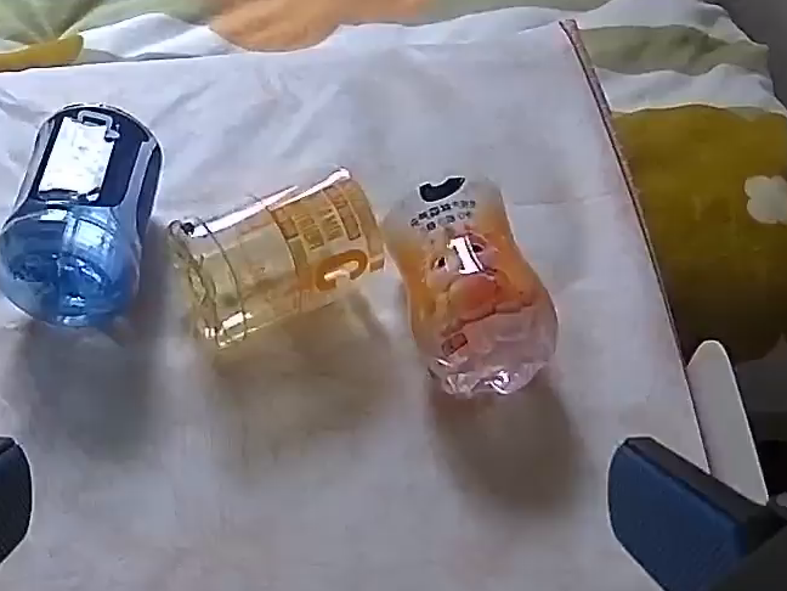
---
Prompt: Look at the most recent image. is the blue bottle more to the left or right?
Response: left

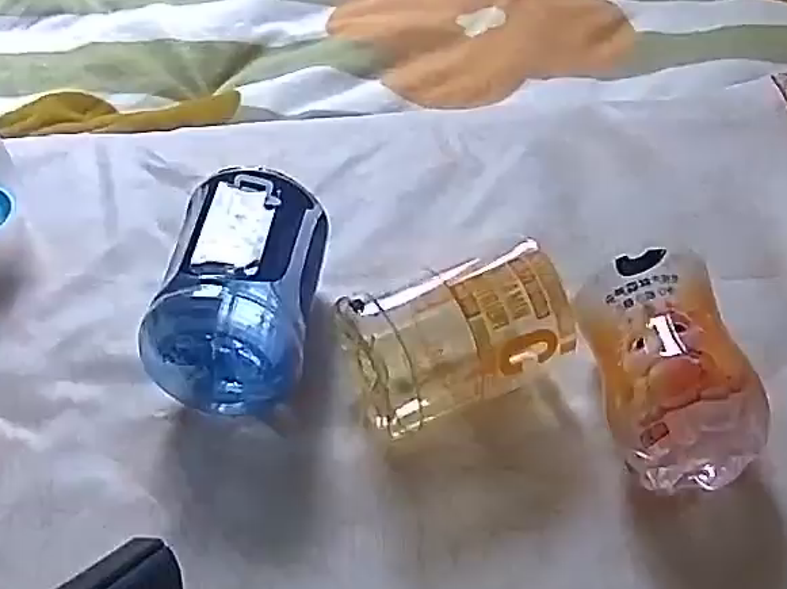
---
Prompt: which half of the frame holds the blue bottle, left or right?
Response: left

